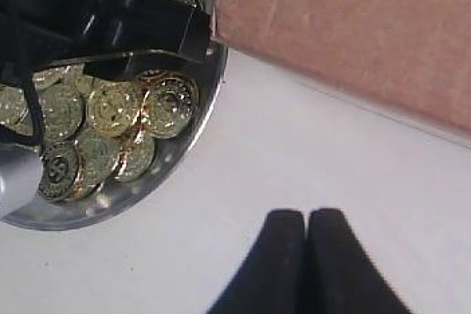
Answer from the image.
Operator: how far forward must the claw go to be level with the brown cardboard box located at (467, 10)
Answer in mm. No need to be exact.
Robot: 117 mm from the fingertips.
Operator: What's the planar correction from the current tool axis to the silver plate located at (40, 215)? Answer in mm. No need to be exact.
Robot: Shift 149 mm left and 136 mm down.
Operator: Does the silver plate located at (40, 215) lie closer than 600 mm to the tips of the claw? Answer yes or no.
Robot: Yes
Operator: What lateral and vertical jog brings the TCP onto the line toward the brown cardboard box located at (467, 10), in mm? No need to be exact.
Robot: 56 mm right and 15 mm up, roughly.
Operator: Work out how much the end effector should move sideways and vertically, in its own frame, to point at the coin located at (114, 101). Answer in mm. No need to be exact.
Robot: Shift 106 mm left and 73 mm down.
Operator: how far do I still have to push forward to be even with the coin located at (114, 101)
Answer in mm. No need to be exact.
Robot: About 249 mm, forward only.
